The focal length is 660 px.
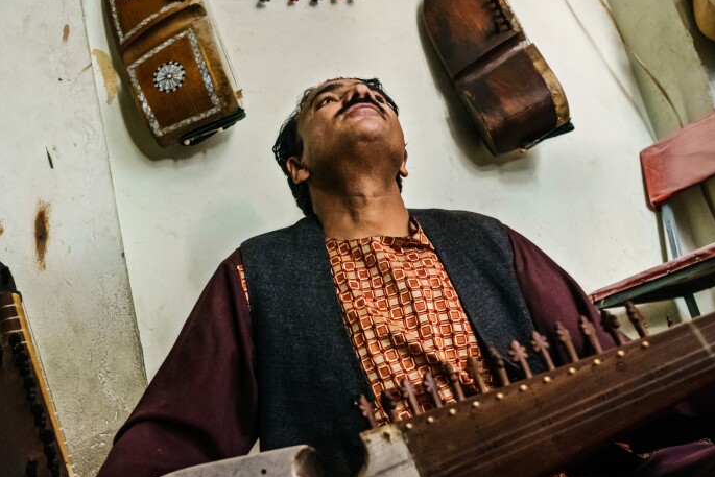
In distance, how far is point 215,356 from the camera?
128 cm

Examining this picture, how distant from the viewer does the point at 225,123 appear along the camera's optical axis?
215 cm

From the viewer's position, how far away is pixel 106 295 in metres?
1.72

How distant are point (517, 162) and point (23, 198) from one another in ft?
6.38

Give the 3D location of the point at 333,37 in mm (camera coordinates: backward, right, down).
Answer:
(-2669, -103, -810)

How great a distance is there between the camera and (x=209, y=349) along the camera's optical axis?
1283mm

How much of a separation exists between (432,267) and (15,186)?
114 cm

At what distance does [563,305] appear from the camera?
1490mm

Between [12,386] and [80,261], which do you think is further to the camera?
[80,261]

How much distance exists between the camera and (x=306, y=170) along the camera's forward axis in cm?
175

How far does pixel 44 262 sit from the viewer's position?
1672 millimetres

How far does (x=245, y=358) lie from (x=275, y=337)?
0.24 ft

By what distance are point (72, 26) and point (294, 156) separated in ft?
2.80

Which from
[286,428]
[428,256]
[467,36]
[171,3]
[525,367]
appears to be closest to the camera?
[525,367]

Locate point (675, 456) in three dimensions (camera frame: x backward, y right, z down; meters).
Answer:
(-1.32, 0.61, 0.42)

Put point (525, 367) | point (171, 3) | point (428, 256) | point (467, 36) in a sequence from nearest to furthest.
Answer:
1. point (525, 367)
2. point (428, 256)
3. point (171, 3)
4. point (467, 36)

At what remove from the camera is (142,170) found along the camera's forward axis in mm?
2172

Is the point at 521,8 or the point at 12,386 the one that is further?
the point at 521,8

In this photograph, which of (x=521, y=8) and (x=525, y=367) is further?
(x=521, y=8)

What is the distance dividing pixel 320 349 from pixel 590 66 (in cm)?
244

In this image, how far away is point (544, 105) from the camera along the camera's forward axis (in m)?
2.55

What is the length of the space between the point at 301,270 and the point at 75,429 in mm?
732

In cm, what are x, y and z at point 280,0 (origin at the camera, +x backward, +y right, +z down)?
(-262, -31, -95)
